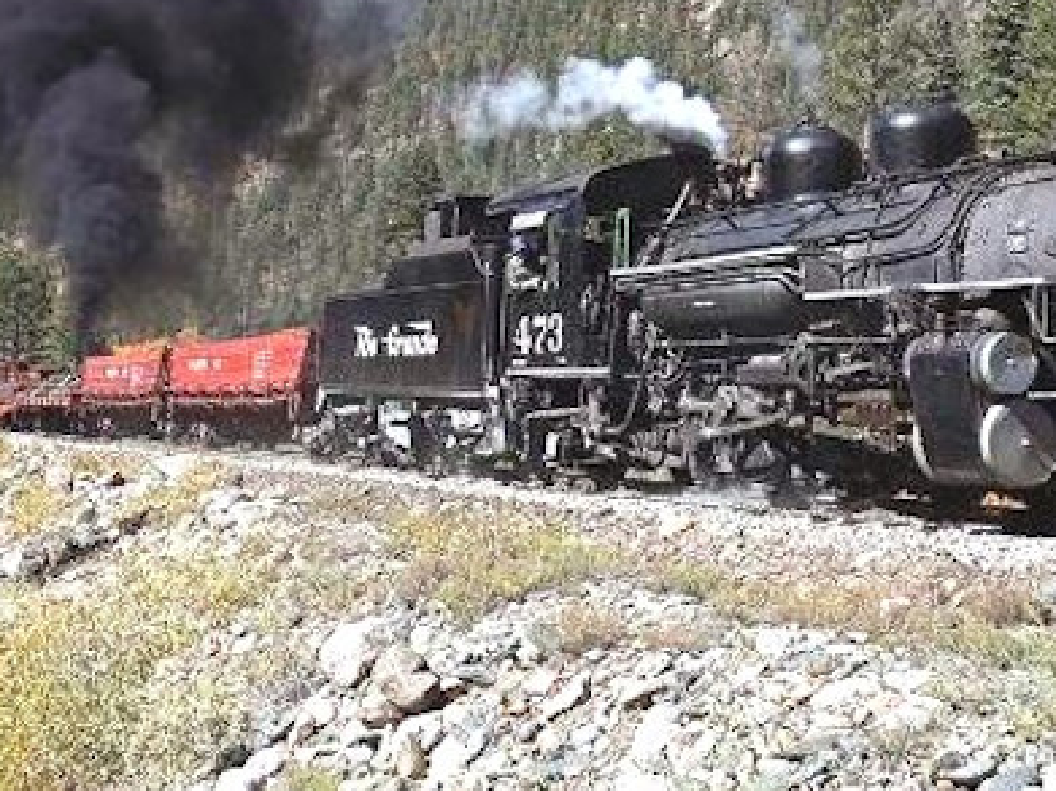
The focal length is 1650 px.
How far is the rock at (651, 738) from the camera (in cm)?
854.7
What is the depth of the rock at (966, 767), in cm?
681.2
